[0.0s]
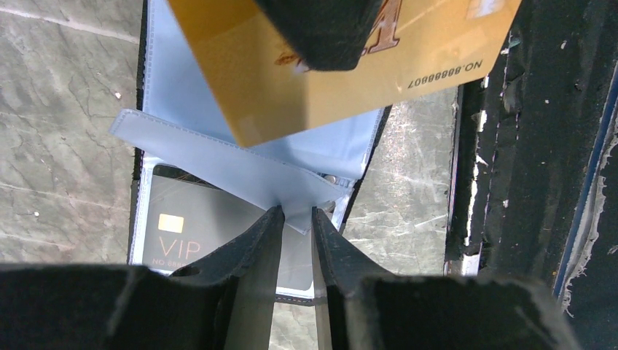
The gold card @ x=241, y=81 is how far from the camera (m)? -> Somewhere near 0.079 m.
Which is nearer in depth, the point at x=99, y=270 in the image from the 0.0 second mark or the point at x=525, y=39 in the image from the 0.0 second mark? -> The point at x=99, y=270 in the image from the 0.0 second mark is nearer the lens.
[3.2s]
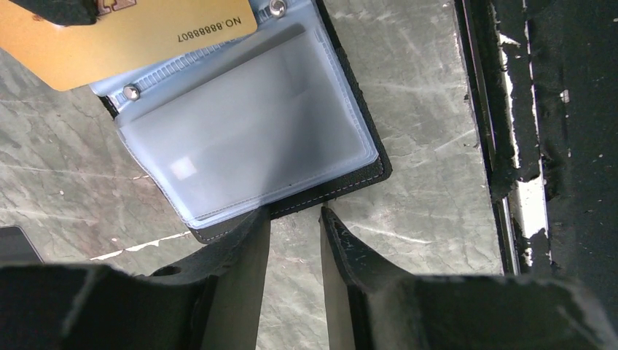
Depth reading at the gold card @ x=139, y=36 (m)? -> Roughly 0.111 m.
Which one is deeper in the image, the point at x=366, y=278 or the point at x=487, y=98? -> The point at x=487, y=98 lies farther out.
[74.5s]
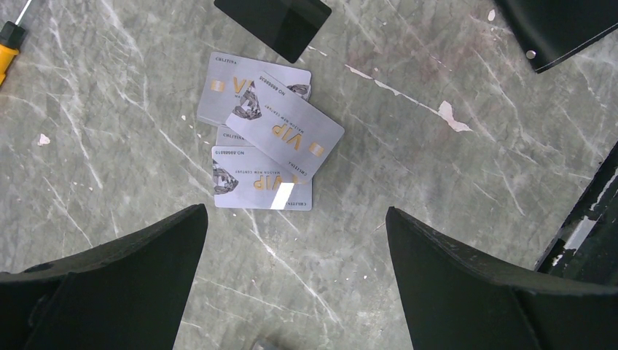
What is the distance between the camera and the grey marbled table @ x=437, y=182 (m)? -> About 0.259 m.
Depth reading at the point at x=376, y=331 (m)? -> Roughly 0.276 m from the viewpoint.
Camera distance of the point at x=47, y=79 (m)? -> That's 0.280 m.
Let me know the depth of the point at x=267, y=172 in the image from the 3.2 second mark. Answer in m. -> The camera is 0.135 m from the point at x=267, y=172 in the image from the 3.2 second mark.
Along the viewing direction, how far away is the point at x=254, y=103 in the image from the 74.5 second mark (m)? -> Depth: 0.259 m.
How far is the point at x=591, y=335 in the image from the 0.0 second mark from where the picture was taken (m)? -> Close to 0.210 m.
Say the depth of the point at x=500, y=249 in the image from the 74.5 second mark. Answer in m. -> Estimated at 0.260 m.
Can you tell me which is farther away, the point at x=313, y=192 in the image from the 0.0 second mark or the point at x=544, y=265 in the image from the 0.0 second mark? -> The point at x=544, y=265 in the image from the 0.0 second mark, it's more distant.
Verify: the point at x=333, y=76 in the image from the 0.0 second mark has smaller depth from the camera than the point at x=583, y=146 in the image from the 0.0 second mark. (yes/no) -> Yes
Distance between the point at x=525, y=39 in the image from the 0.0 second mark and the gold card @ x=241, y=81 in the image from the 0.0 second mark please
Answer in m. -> Just about 0.127 m.
